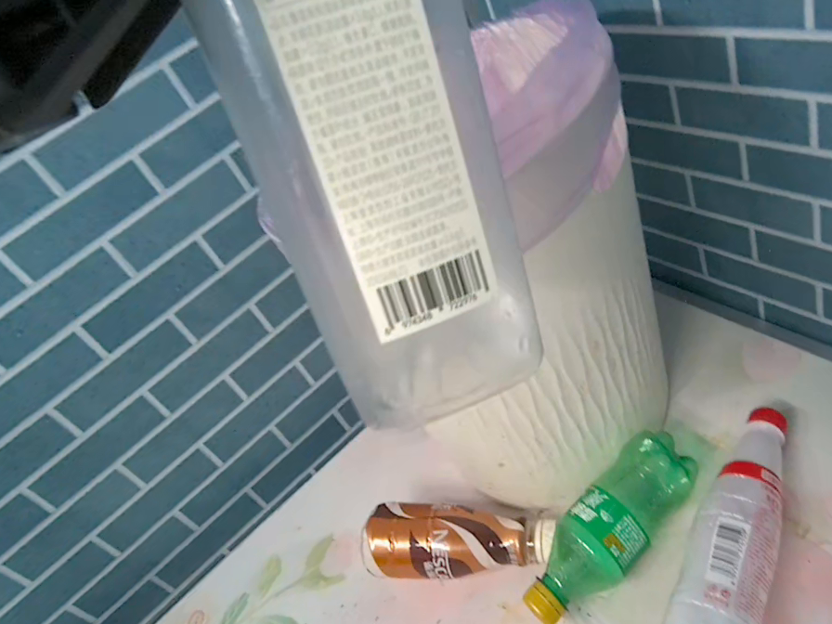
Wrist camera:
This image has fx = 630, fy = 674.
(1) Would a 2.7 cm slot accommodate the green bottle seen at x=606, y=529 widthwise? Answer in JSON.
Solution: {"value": false}
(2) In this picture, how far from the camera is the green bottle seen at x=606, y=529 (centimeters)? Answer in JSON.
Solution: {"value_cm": 45.7}
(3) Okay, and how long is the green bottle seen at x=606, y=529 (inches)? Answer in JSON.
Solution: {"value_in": 6.1}
